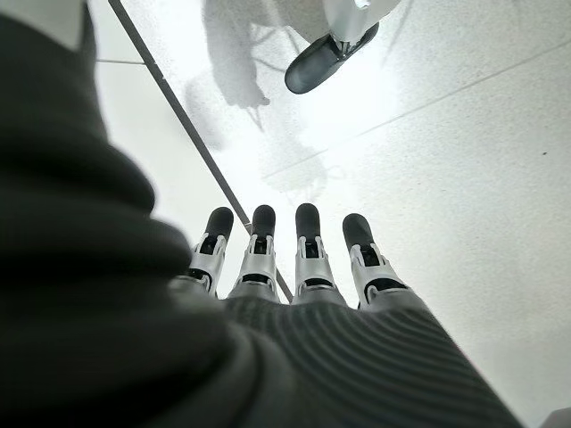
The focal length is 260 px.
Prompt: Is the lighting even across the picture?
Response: No, there are bright glare spots on the pale surface while the left side is very dark.

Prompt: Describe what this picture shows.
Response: A robotic hand with silver and black fingers reaches over a shiny, pale speckled surface crossed by a dark line, with a dark ribbed part filling the lower left.

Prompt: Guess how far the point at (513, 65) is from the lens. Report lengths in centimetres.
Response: Approximately 47.0 centimeters.

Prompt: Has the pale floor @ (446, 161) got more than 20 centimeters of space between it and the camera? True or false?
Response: True

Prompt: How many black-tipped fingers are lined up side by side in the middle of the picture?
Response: There are four.

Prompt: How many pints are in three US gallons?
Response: There are 24 pints in three US gallons.

